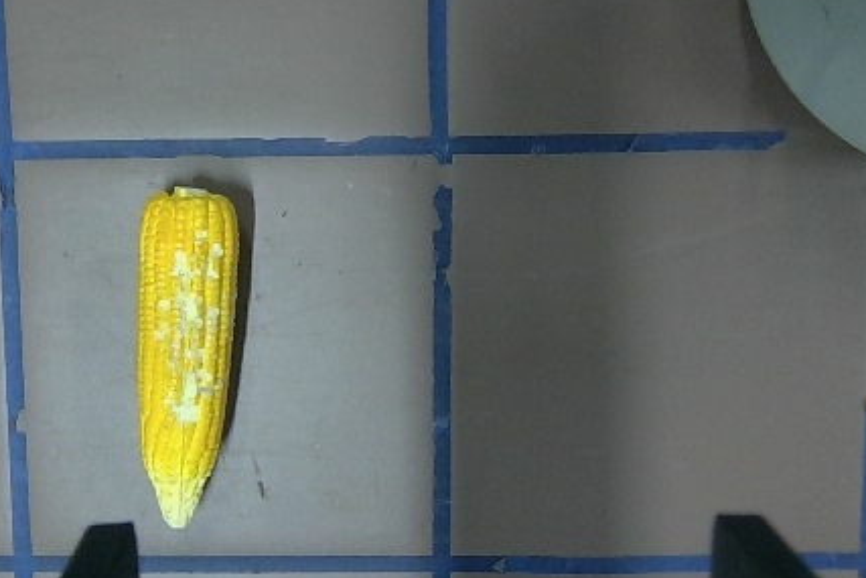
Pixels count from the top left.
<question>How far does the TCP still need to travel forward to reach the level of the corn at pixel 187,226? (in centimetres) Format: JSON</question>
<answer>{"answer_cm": 32.2}</answer>
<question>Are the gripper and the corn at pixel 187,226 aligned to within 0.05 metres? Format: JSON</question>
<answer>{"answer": false}</answer>
